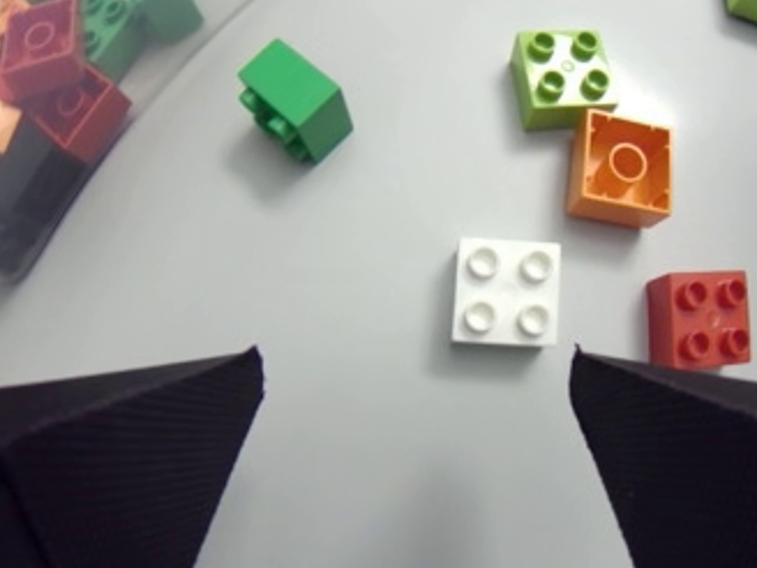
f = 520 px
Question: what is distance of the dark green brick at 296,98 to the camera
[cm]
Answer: 15.7

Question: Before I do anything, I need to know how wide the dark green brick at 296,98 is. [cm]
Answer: 2.5

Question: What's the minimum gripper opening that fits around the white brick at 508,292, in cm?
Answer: 3.2

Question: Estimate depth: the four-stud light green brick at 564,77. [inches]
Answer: 6.5

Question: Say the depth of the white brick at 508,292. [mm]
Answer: 154

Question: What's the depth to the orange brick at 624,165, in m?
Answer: 0.167

